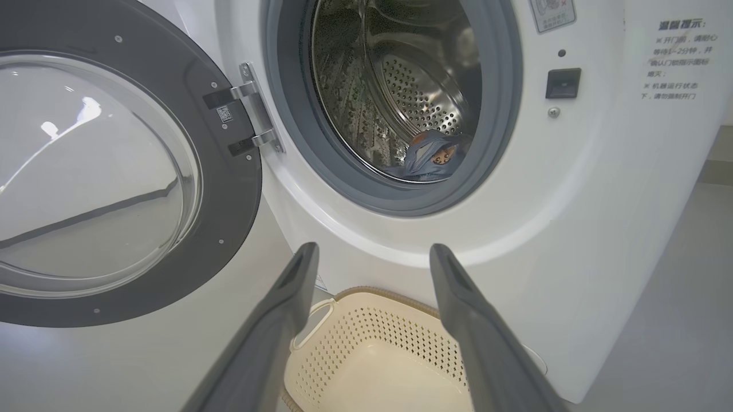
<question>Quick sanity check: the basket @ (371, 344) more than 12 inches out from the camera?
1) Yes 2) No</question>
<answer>1</answer>
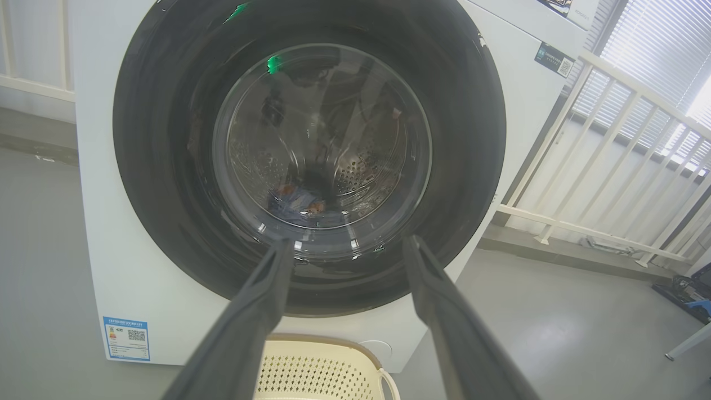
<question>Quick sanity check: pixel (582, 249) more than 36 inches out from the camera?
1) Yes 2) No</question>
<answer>1</answer>
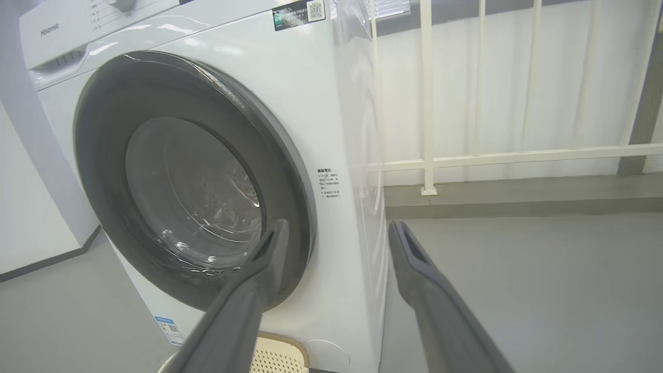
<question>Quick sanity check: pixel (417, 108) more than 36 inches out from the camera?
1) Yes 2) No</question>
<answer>1</answer>
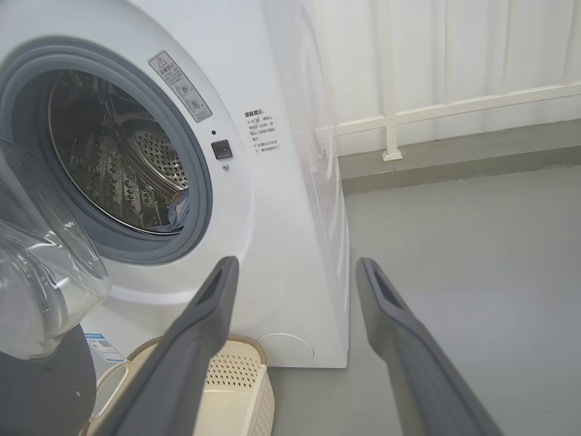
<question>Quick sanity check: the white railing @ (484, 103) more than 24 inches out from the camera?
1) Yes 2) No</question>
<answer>1</answer>
